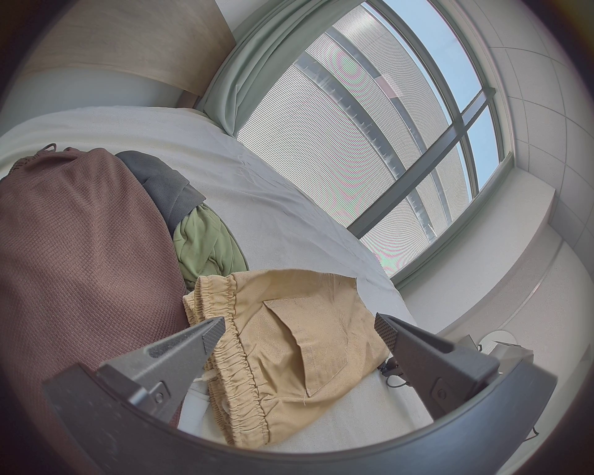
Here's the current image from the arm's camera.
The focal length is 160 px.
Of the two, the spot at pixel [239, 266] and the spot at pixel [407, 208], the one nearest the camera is the spot at pixel [239, 266].
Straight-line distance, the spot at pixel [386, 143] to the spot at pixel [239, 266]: 1.448 m.
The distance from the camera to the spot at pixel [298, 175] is 1.152 m.
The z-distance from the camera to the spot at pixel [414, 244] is 1.629 m.
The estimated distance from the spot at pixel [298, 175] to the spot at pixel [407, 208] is 1.106 m.
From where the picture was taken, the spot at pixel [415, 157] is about 1.180 m away.
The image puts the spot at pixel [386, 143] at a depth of 1.088 m.
